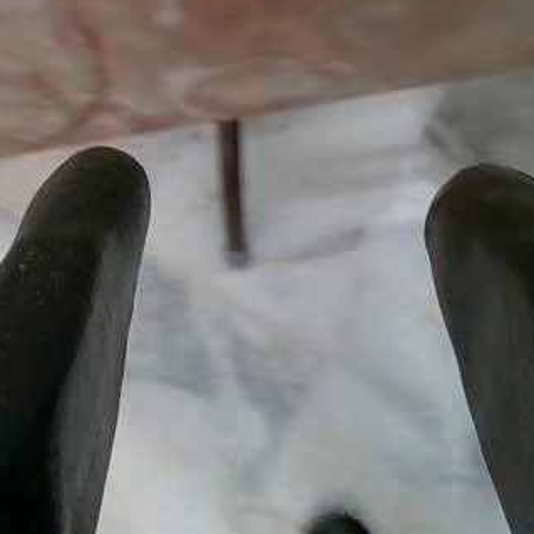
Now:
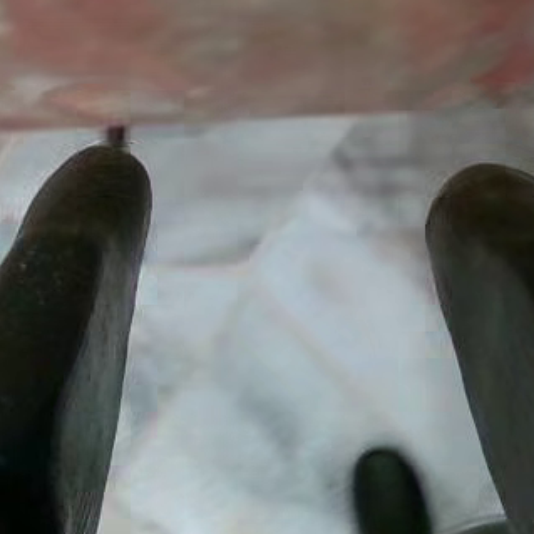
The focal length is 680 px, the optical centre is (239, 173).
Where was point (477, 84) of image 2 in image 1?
out of view
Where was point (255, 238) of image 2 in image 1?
[360, 227]
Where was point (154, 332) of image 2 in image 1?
[275, 328]
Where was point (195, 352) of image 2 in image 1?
[319, 346]
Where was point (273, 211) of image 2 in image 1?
[374, 198]
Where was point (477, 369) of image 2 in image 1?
on the gripper
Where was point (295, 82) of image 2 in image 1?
[441, 46]
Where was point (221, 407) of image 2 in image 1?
[356, 398]
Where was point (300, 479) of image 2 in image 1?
[448, 460]
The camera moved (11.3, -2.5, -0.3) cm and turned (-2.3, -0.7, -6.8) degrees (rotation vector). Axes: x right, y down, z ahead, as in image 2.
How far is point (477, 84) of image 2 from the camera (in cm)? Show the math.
In image 1: out of view, so can't triangulate
Depth by eye ≈ 44.9 cm
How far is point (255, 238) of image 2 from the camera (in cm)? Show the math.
In image 1: (360, 227)
Lens distortion: small
With the camera's turn undone = (360, 227) rotated by (2.3, 0.7, 6.8) degrees = (363, 214)
Disparity in x = 363 - 255 = 108 px
Pixels from centre = 363 - 239 = 124 px
Depth = (focal length × move right - pixels from centre × move ahead) / disparity = (680 × 11.3 - 124 × (-0.3)) / 108 = (7684 - (-37.2)) / 108 = 7721.2 / 108 = 71.5 cm
